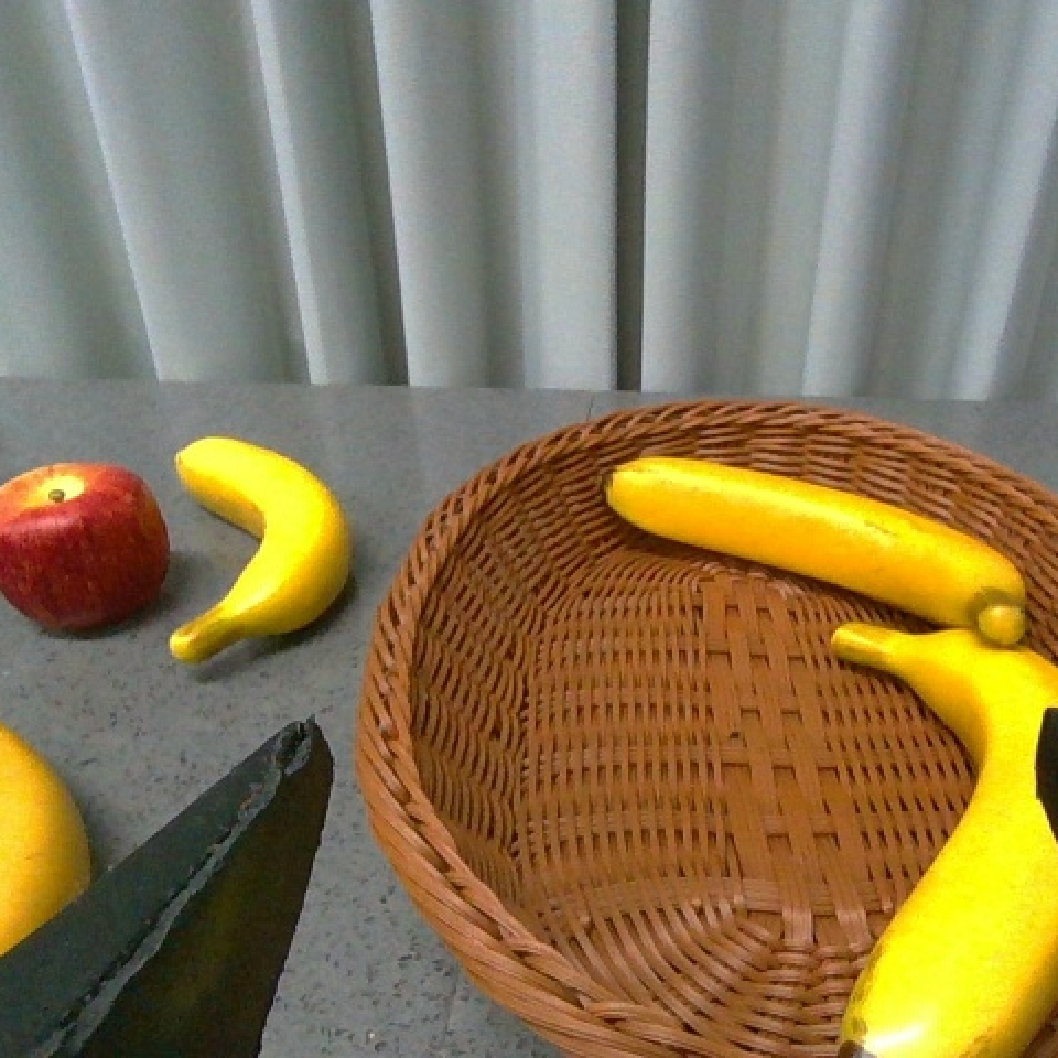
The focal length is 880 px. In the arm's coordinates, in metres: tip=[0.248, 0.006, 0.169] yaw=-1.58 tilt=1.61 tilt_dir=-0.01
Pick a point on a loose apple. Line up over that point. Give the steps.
Loose apple: at (73, 545)
Spot straight below the gripper: below the image
Offset right in the image: about -0.219 m
Offset up in the image: about 0.237 m
Image right, in the arm's axes = (cos(yaw), sin(yaw)) = (cos(-1.58), sin(-1.58)) = (-0.009, -1.000)
Image up, in the arm's axes = (-sin(yaw), cos(yaw)) = (1.000, -0.009)
Move = offset right * image right + offset up * image up = -0.219 * (-0.009, -1.000) + 0.237 * (1.000, -0.009) = (0.239, 0.217) m
Goal = tip + move = (0.248, 0.006) + (0.239, 0.217) = (0.487, 0.223) m
Distance to move = sqrt(0.239^2 + 0.217^2) = 0.323 m
Lined up to begin with (within 0.02 m)? 0.323 >= 0.02, so no
